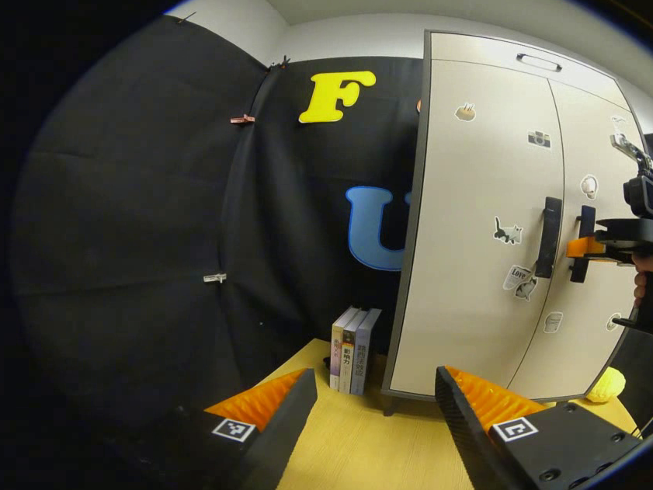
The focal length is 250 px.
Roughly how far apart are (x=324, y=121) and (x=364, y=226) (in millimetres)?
484

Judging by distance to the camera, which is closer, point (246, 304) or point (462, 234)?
point (462, 234)

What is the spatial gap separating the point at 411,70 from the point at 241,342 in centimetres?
146.2

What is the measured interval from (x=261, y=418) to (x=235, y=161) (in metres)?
0.949

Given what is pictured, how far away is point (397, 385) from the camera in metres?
0.433

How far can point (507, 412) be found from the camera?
0.204ft

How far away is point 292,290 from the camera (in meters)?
0.940

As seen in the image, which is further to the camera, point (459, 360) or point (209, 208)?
point (209, 208)

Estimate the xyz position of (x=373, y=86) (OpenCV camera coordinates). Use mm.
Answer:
(144, -704, 771)

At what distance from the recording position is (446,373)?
118mm

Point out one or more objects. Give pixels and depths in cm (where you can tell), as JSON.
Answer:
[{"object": "wooden table", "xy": [361, 455]}, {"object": "pale shoe cabinet", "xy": [477, 299], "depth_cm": 35.7}]

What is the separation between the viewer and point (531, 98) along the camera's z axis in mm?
271

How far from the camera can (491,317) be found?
34.7 centimetres

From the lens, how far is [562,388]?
0.836ft

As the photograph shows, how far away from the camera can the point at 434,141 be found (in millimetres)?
366

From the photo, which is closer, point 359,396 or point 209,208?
point 359,396

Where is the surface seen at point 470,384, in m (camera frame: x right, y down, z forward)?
(0.075, 0.088, 0.099)

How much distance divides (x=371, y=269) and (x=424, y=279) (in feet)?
1.431
